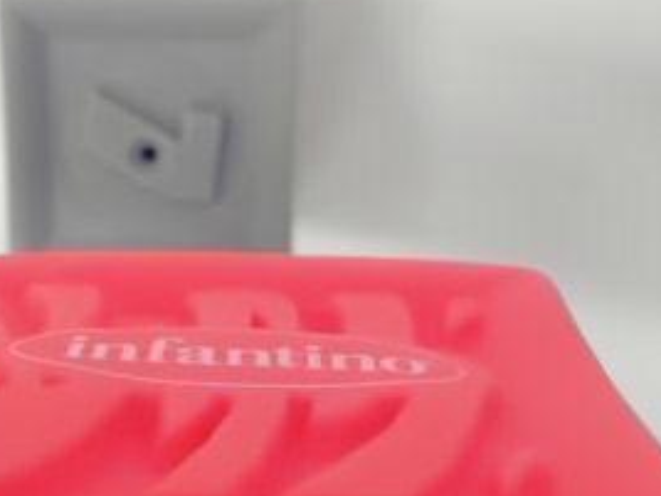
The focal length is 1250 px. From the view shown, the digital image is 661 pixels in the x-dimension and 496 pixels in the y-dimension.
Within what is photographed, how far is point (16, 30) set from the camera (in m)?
0.224

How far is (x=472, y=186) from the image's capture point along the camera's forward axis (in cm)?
28.8

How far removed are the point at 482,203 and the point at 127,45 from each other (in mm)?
98

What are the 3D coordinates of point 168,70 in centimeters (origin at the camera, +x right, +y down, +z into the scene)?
(-3.0, -3.3, 22.9)

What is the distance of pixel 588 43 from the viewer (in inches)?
11.04

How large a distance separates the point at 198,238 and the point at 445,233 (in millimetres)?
74

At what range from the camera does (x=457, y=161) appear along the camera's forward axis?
286 mm

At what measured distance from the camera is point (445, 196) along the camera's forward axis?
28.8cm

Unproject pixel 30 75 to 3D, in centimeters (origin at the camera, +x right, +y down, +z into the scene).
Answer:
(-5.5, -3.2, 22.7)

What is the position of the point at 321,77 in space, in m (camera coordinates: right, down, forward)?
(-0.002, -0.038, 0.280)

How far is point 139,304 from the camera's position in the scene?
103 millimetres

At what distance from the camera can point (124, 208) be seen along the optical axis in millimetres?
235

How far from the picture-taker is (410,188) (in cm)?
28.7

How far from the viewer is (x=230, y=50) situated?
0.228 metres

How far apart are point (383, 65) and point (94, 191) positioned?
0.257 ft

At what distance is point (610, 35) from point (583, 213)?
0.040 m
